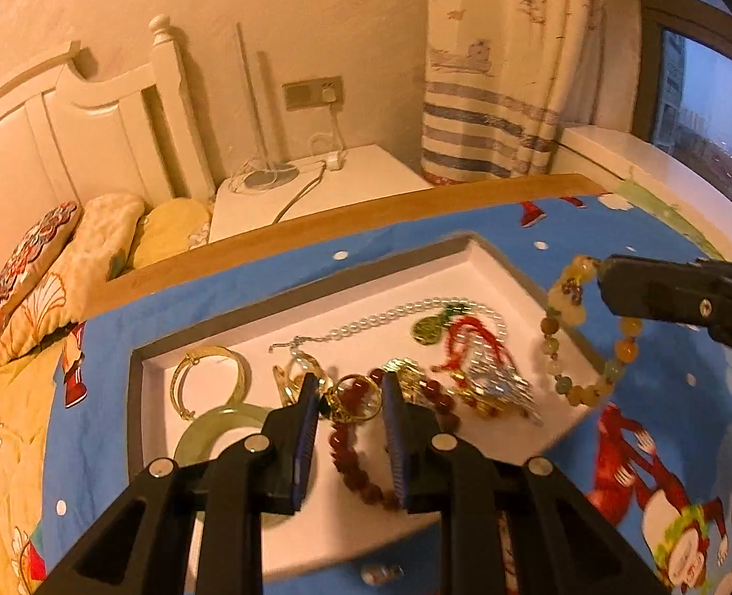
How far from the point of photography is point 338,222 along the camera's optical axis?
34.2 centimetres

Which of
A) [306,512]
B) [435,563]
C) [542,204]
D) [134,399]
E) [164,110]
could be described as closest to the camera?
[435,563]

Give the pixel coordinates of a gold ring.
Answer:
(359, 403)

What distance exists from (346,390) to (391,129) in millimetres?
984

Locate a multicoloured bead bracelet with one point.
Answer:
(568,322)

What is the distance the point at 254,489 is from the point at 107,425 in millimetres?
206

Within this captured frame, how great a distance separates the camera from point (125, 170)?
68.7cm

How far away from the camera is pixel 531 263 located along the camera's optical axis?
277 millimetres

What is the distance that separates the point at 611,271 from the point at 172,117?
37.23 inches

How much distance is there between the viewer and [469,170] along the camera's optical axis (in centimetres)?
72.9

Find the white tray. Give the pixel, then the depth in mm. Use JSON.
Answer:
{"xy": [477, 265], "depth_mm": 267}

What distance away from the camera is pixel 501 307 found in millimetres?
238

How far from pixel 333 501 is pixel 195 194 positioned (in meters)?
0.935

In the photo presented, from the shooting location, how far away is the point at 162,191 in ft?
2.550

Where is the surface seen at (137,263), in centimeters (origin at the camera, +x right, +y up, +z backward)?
(-54.1, 8.4, -61.6)

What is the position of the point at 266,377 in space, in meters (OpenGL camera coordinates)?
(-0.067, -0.054, -0.205)

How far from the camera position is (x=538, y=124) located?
1.567 feet

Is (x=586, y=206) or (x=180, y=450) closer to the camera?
(x=180, y=450)

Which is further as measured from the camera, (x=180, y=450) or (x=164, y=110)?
(x=164, y=110)

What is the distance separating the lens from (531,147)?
51.8cm
